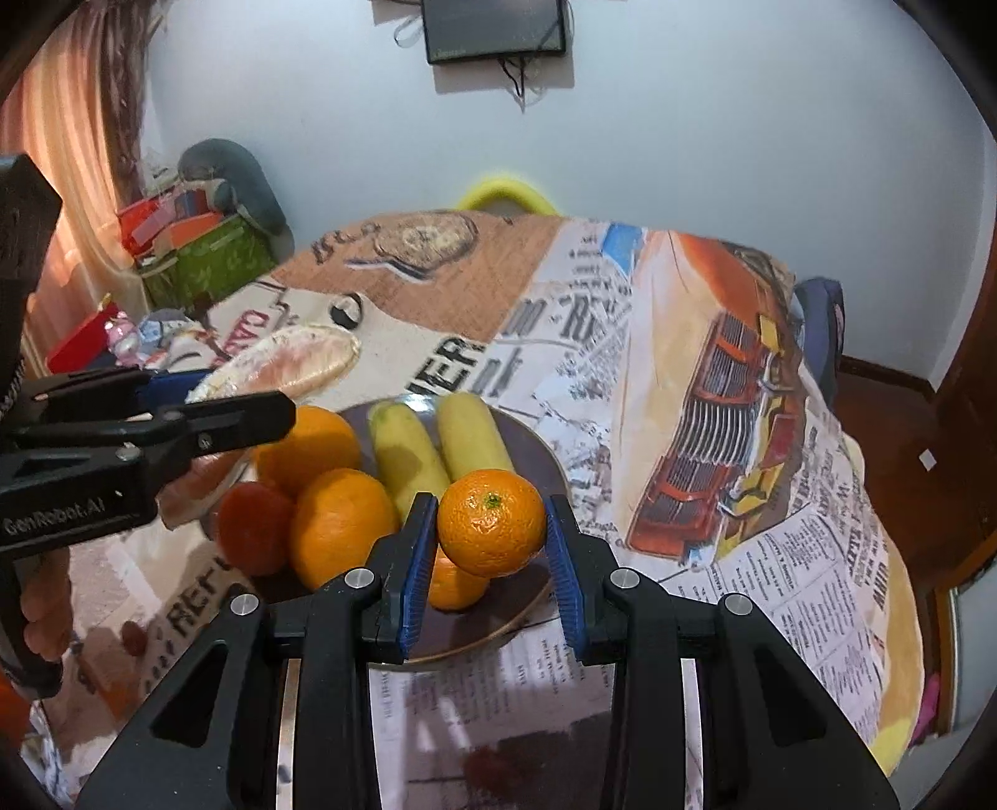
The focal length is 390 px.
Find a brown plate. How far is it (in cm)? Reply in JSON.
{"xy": [448, 633], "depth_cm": 15.3}
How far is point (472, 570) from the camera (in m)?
0.105
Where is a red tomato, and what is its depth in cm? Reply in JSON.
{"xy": [254, 513], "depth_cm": 15.1}
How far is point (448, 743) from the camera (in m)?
0.125
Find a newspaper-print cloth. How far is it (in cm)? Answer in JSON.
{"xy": [645, 352], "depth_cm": 28.9}
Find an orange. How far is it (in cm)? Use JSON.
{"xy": [490, 518], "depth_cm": 10.3}
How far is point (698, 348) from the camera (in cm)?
27.8
